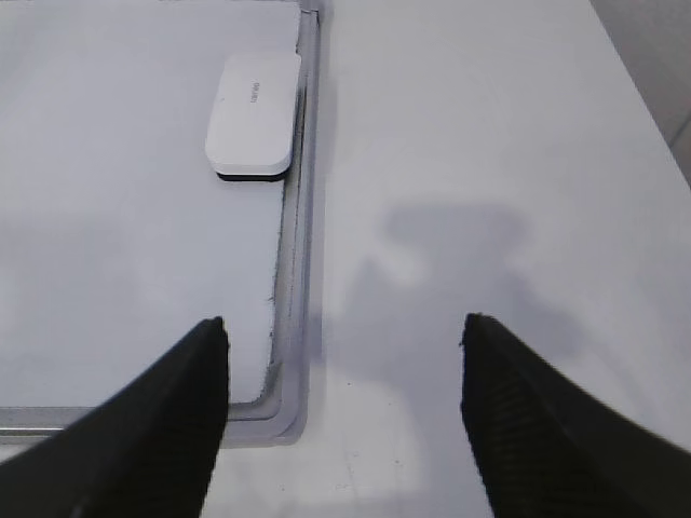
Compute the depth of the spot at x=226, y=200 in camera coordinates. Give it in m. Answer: 0.384
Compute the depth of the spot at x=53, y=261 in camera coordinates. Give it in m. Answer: 0.356
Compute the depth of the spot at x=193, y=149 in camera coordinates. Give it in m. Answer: 0.418
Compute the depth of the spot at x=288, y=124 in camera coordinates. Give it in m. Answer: 0.394
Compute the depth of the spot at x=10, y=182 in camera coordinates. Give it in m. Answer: 0.395
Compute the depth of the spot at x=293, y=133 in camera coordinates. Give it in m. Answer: 0.398
